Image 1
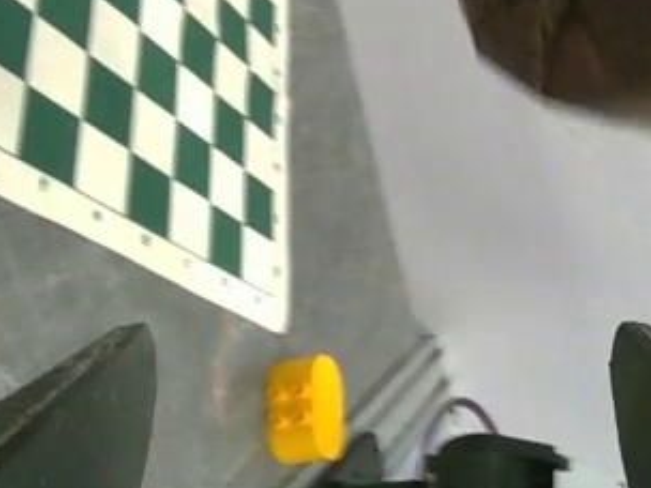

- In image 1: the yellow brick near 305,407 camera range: 22 in
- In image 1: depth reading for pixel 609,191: 30 in
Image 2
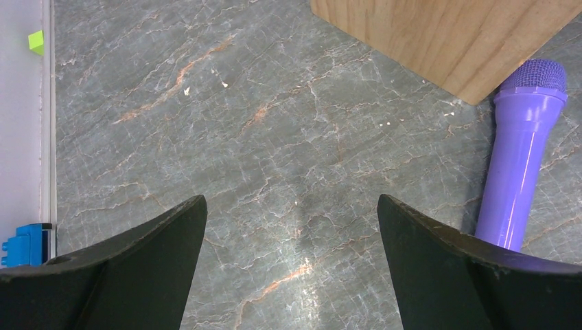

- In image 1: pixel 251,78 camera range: 24 in
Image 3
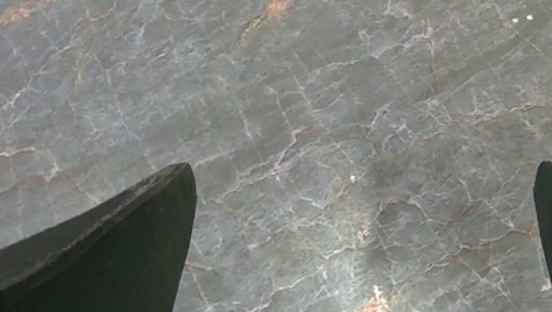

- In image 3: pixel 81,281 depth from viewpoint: 4 in
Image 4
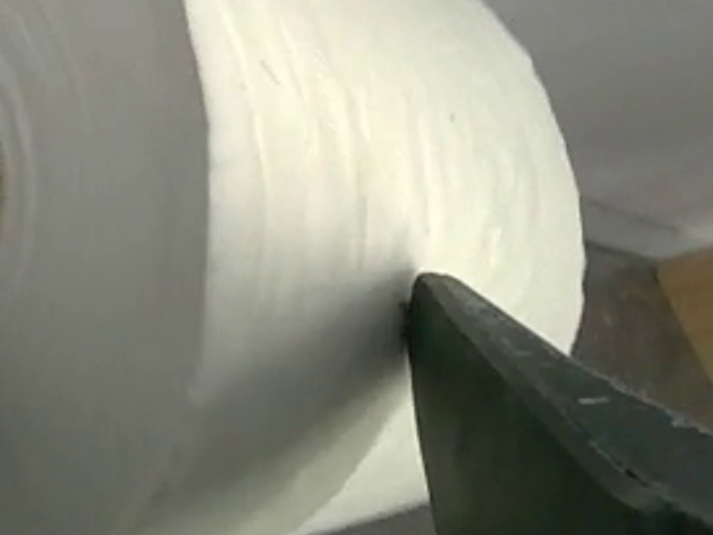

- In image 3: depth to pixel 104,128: 14 in
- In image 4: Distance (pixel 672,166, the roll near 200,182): 17 in
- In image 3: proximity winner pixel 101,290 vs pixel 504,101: pixel 101,290
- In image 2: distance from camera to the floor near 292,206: 12 in
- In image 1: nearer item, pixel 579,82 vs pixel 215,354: pixel 579,82
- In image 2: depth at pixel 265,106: 13 in
